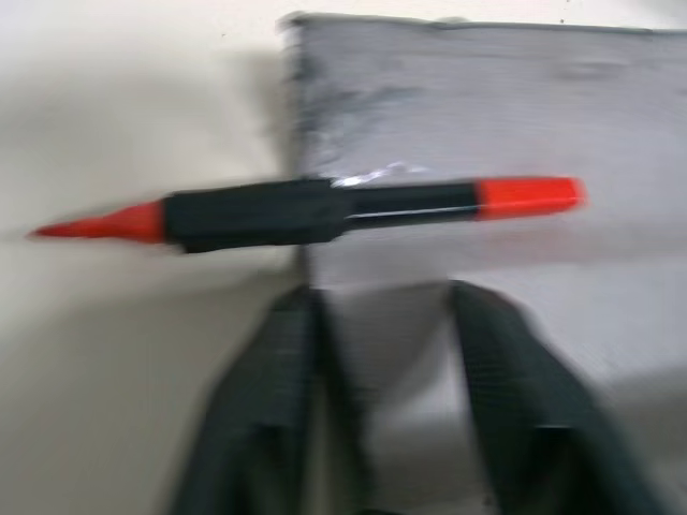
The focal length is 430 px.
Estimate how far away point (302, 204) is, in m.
0.10
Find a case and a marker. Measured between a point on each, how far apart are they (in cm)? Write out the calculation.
Case: pixel (483, 119), depth ≈ 12.3 cm
Marker: pixel (321, 209), depth ≈ 10.4 cm
Gap in the image plane ≈ 5.4 cm
Depth gap = 12.3 - 10.4 = 1.9 cm
Straight-line distance = √(gap in the image plane² + depth gap²) = √(5.4² + 1.9²) = 5.7 cm
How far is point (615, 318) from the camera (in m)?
0.11
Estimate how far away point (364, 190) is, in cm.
10.7
